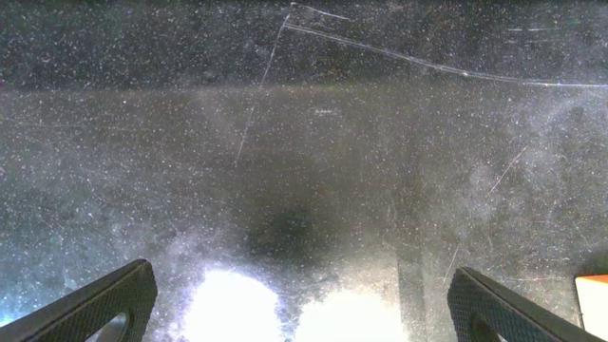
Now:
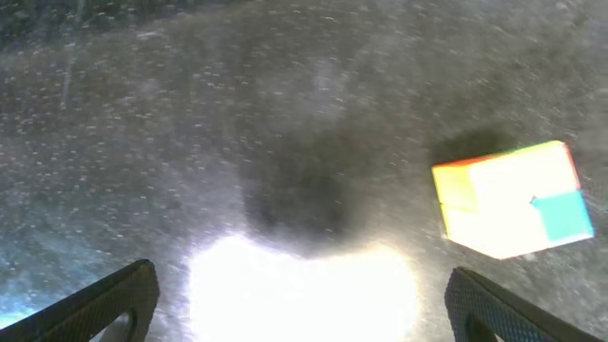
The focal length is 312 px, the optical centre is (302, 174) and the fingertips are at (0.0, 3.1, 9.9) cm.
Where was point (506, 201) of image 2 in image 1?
out of view
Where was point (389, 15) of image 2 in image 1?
[539, 133]
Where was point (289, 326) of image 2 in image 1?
out of view
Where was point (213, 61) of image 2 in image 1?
[382, 146]
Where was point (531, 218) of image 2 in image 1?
out of view
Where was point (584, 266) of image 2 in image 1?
out of view
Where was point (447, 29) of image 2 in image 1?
[587, 152]
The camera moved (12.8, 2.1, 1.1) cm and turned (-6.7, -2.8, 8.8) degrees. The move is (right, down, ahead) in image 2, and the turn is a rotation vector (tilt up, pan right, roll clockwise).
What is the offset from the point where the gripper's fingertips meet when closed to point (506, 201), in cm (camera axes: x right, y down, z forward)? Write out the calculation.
In image 1: out of view, so can't triangulate
Depth by eye: about 15.9 cm
Right of the camera = (x - centre x) * depth / focal length = (506 - 302) * 15.9 / 312 = 10.4 cm
Down from the camera = (y - centre y) * depth / focal length = (201 - 174) * 15.9 / 312 = 1.4 cm
Offset = (right, down, depth) - fingertips = (10.4, 1.4, 15.9) - (0.0, 3.1, 9.9) = (10.4, -1.7, 6.0) cm
Between the fingers? no
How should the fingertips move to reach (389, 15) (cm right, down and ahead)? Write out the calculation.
In image 1: (539, 133)
Lens distortion: small
Corrected for the turn = (539, 133) rotated by (6.7, 2.8, -8.8) degrees = (559, 53)
Disparity in x = 559 - 389 = 170 px
Pixels from centre = 559 - 302 = 257 px
Depth = (focal length * move right - pixels from centre * move ahead) / disparity = (312 * 12.8 - 257 * 1.1) / 170 = (3993.6 - 282.7) / 170 = 3710.9 / 170 = 21.8 cm
Right of the camera: about 6.2 cm
Down from the camera: about -11.2 cm
Offset = (right, down, depth) - fingertips = (6.2, -11.2, 21.8) - (0.0, 3.1, 9.9) = (6.2, -14.3, 11.9) cm
Between the fingers? no
